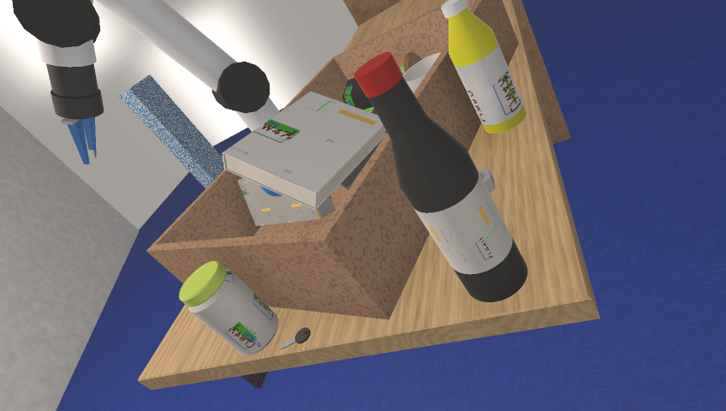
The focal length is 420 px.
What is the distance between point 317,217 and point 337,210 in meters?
0.246

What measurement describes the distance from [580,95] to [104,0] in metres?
2.174

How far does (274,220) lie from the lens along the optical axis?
2.370ft

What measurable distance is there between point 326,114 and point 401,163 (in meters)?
0.267

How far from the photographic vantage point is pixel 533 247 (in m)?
0.404

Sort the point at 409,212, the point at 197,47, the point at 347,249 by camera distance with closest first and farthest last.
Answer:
the point at 347,249, the point at 409,212, the point at 197,47

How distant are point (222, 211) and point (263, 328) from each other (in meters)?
0.294

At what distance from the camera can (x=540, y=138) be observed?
1.733ft

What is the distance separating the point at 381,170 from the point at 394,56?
53.4 centimetres

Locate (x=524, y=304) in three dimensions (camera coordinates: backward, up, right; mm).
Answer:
(-364, -85, 138)

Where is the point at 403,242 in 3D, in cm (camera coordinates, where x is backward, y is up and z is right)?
(-46.7, -4.1, 4.5)

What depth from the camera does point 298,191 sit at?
0.457 m

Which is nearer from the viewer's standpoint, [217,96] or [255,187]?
[255,187]

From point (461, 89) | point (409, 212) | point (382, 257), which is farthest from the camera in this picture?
point (461, 89)

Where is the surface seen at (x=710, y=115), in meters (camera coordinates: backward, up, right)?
(-1.645, 0.350, 1.344)

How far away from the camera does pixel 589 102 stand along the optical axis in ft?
6.985

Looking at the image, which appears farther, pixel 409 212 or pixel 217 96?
pixel 217 96

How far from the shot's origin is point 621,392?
110.8 centimetres

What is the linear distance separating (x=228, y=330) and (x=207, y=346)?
12.9 cm

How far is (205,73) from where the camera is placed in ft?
2.772

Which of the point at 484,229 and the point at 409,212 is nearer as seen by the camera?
the point at 484,229

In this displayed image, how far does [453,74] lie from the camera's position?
587mm

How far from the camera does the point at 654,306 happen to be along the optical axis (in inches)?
48.18
